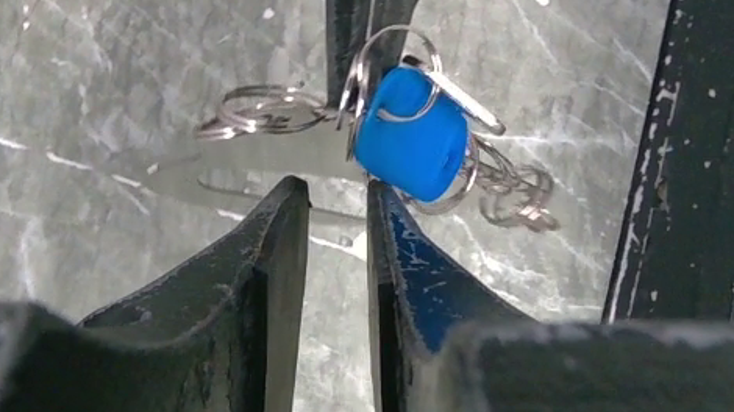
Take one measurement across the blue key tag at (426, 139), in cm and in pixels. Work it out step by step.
True size ≈ 2.0 cm
Edge pixels: (369, 109), (464, 159)
Apparent size = √((464 − 369)² + (159 − 109)²) = 107 px
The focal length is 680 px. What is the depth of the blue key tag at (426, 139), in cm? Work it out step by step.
Distance from the camera = focal length × true size ÷ apparent size = 680 × 2.0 ÷ 107 = 12.7 cm
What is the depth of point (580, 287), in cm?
35.5
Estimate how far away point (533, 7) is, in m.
0.392
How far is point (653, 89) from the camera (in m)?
0.379
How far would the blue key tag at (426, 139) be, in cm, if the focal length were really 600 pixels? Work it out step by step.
Distance from the camera = focal length × true size ÷ apparent size = 600 × 2.0 ÷ 107 = 11.2 cm
